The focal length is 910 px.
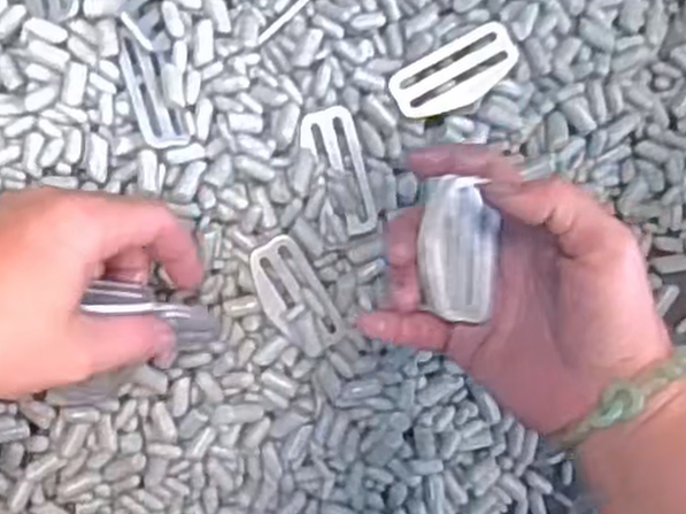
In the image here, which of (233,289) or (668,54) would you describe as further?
(668,54)

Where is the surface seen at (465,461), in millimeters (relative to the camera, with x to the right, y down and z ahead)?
(62, 103, 467)

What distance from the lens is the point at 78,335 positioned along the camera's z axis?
32.5 cm

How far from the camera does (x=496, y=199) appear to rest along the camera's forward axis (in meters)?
0.35

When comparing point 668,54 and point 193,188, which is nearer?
point 193,188

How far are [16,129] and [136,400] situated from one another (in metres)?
0.14

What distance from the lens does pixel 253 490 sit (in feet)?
1.47

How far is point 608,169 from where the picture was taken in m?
0.47

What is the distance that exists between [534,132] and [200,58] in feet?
0.54

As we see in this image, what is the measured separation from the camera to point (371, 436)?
453mm

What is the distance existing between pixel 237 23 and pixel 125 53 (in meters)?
0.06

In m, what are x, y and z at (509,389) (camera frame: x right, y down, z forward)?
(0.066, 0.053, 0.371)

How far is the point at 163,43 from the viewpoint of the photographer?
40.8 centimetres

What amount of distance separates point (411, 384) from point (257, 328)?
0.08 metres

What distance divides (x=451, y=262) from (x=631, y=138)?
0.14 metres

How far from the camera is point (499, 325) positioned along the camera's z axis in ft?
1.25

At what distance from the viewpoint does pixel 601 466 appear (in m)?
0.34

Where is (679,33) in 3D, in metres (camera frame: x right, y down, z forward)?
(0.169, -0.112, 0.469)

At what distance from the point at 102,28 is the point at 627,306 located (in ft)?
0.80

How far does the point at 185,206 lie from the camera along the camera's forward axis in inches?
16.32
